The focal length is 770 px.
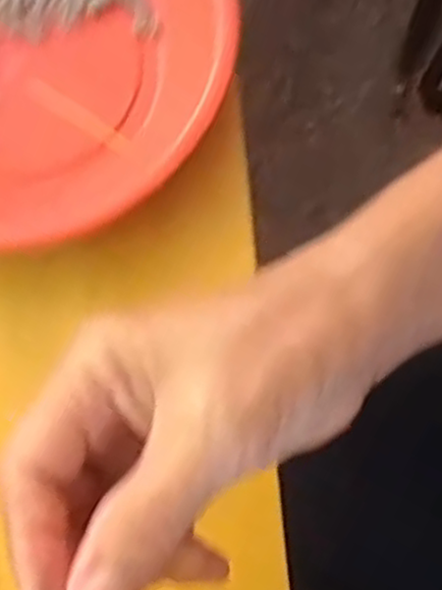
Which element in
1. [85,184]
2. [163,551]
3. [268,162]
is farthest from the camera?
[268,162]

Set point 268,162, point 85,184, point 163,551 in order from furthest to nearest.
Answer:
1. point 268,162
2. point 85,184
3. point 163,551

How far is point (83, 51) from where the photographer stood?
38.3 cm

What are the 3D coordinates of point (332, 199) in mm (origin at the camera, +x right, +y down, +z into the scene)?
(132, -109, 952)

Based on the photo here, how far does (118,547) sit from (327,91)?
0.882 meters

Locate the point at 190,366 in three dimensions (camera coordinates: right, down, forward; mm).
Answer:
(-8, 20, 213)

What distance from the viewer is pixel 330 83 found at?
1.008m

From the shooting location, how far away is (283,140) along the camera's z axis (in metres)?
0.945

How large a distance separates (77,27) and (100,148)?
2.49 inches

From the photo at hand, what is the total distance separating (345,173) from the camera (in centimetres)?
96.2

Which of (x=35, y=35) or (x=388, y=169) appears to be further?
(x=388, y=169)

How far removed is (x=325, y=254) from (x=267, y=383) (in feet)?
0.178

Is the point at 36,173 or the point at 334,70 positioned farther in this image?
the point at 334,70

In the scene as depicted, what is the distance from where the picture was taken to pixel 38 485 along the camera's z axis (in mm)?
207

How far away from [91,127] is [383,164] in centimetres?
67.3

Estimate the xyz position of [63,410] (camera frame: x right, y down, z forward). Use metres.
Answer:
(-0.044, 0.033, 0.214)

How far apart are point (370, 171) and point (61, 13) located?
638 mm

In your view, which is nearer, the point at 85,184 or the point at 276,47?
the point at 85,184

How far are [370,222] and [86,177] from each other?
0.501 ft

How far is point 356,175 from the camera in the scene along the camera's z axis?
3.169ft

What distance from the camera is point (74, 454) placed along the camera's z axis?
0.702 feet

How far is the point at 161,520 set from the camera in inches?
7.82

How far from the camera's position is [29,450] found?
20.8 cm
